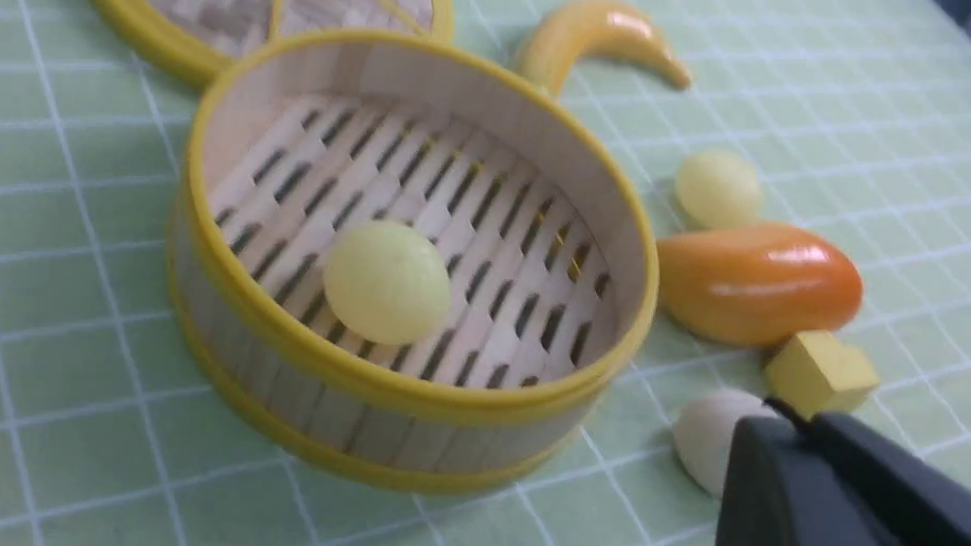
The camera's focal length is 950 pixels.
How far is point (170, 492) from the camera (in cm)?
36.2
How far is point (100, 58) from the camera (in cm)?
50.1
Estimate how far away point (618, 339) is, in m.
0.43
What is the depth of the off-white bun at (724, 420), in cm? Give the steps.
True span ≈ 4.9 cm
Opposite edges: (688, 472), (744, 392)
Span in the image = √((744 − 688)² + (472 − 392)²) = 98 px
Depth = focal length × true span / span in the image = 950 × 4.9 / 98 = 47.5 cm
